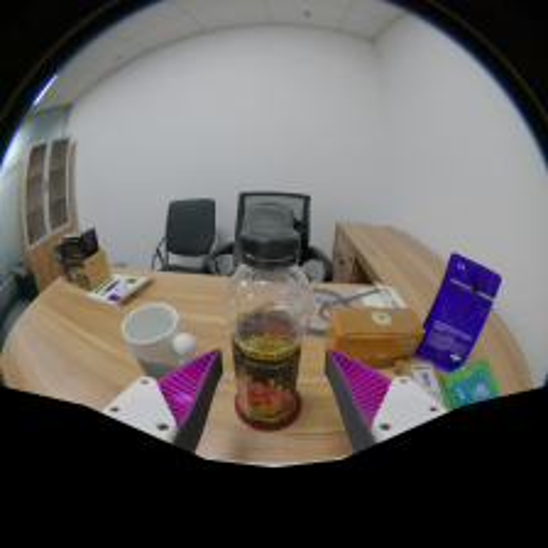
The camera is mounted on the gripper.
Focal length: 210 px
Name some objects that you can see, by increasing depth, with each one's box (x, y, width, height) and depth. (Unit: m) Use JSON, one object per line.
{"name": "clear plastic bottle", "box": [225, 225, 88, 206], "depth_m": 0.137}
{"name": "brown cardboard box", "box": [325, 306, 98, 63], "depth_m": 0.267}
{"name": "white mug", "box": [122, 303, 74, 76], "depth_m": 0.290}
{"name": "white purple booklet", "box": [88, 274, 61, 32], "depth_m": 0.476}
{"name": "black office chair", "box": [203, 191, 130, 90], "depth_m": 1.065}
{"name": "black office chair", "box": [152, 198, 66, 76], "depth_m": 1.352}

